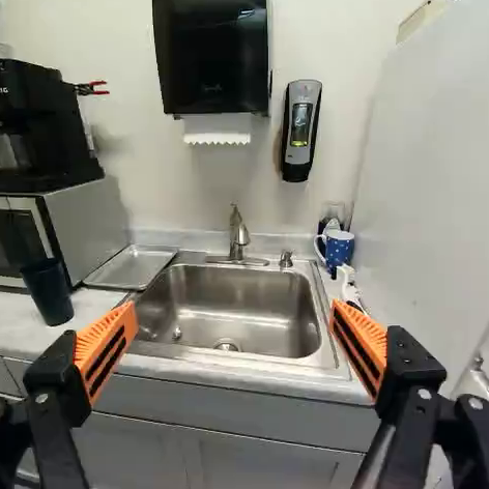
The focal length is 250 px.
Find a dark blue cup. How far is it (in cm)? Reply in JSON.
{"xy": [48, 291], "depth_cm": 60.1}
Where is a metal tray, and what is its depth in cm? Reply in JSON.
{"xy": [133, 267], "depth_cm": 94.7}
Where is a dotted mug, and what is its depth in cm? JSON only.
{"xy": [338, 248], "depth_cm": 81.1}
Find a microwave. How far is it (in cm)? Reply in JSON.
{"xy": [83, 230], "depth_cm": 79.5}
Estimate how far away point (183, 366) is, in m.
0.536
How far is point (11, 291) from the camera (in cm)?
79.4
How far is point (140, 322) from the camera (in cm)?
73.8
